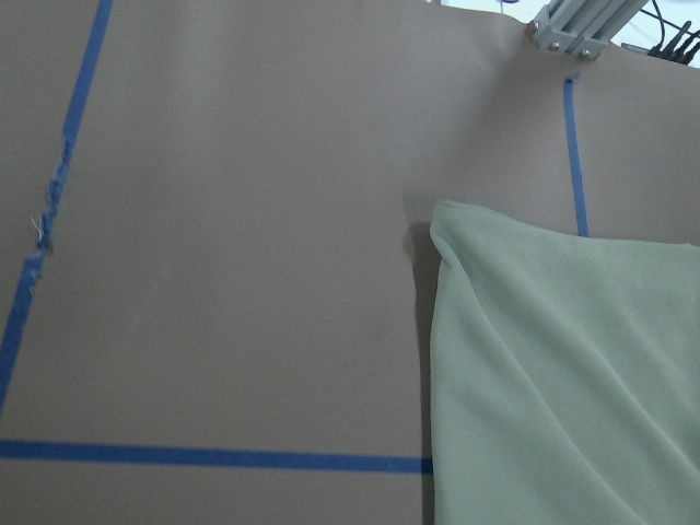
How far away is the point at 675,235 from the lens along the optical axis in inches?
17.52

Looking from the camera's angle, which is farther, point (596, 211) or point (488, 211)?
point (596, 211)

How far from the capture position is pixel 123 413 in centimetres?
29.6

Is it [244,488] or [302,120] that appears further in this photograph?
[302,120]

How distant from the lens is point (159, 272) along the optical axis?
327 millimetres

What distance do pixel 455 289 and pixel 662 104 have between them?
31.0cm

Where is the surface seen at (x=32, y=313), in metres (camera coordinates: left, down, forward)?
(0.189, 0.028, 0.301)

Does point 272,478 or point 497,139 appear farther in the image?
point 497,139

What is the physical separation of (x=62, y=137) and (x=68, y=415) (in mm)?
181

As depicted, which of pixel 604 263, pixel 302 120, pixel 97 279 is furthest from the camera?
pixel 604 263

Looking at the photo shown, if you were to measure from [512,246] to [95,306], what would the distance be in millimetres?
299

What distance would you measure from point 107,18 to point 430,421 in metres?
0.373

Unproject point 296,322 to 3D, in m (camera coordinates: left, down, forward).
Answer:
(0.036, 0.038, 0.338)

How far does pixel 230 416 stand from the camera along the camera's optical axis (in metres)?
0.310

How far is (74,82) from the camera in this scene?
1.161 feet

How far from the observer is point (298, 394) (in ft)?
1.061

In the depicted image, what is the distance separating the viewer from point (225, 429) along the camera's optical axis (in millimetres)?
307

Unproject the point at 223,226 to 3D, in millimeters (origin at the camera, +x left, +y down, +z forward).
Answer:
(86, -26, 346)

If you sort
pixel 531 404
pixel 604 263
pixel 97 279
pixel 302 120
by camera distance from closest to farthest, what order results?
pixel 97 279 < pixel 531 404 < pixel 302 120 < pixel 604 263

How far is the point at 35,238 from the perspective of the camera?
315 millimetres

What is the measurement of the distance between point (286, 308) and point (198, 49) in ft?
0.695

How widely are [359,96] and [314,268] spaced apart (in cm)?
15.2

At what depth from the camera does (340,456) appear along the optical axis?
0.318m
